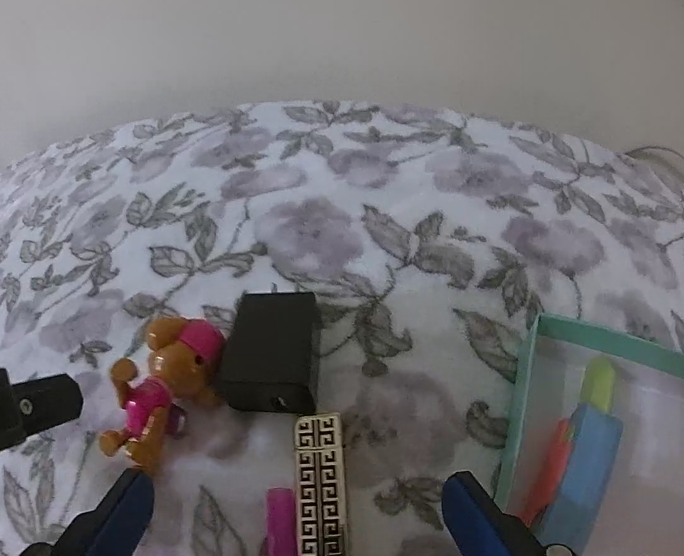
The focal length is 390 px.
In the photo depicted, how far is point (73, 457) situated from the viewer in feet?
0.531

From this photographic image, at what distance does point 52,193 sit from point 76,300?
0.234 meters

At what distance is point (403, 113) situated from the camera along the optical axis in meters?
0.331

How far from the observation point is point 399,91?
1.200 ft

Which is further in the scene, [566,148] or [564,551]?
[566,148]

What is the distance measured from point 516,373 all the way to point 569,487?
0.071m

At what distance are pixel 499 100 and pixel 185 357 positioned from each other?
0.361 meters

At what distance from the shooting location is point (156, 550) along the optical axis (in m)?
0.130

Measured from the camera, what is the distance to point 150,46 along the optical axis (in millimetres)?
382

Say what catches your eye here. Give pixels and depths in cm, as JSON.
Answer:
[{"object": "patterned bar", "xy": [323, 509], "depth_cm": 12.8}]

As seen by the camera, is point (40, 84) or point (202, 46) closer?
point (202, 46)

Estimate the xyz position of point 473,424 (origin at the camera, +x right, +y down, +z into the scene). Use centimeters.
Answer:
(6.0, 6.2, 15.7)

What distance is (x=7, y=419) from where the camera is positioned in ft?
0.196

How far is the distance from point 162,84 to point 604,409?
542mm

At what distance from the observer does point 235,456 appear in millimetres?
159

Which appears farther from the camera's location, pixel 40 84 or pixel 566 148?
pixel 40 84

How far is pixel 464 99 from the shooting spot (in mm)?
350

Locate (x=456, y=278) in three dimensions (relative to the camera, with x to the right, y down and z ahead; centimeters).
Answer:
(6.3, -0.2, 20.8)
